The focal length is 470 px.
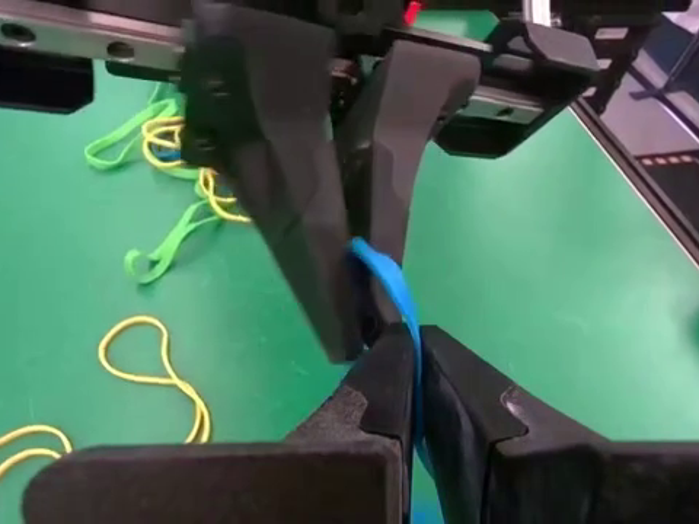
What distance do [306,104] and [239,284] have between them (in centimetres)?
18.5

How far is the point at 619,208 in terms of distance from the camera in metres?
0.35

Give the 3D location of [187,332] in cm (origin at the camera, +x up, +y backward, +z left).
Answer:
(-3.8, -25.7, 8.7)

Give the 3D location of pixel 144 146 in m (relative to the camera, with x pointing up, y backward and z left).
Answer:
(0.079, -0.329, 0.139)

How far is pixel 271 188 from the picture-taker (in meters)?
0.11

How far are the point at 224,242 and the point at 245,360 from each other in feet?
0.27

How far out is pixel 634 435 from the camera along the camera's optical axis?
239mm

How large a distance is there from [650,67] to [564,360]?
243.7cm

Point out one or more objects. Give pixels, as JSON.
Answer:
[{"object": "blue rubber band", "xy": [382, 277]}]

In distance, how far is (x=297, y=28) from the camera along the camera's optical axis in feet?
0.34

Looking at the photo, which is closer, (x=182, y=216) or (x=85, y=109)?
(x=182, y=216)

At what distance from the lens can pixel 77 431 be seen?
22.2 centimetres

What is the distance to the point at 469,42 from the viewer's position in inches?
5.65

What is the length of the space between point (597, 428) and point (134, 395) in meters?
0.24

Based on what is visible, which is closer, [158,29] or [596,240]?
[158,29]

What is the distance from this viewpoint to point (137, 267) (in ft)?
0.89

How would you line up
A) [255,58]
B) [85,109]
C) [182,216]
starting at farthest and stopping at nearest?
1. [85,109]
2. [182,216]
3. [255,58]

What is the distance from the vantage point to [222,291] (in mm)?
275
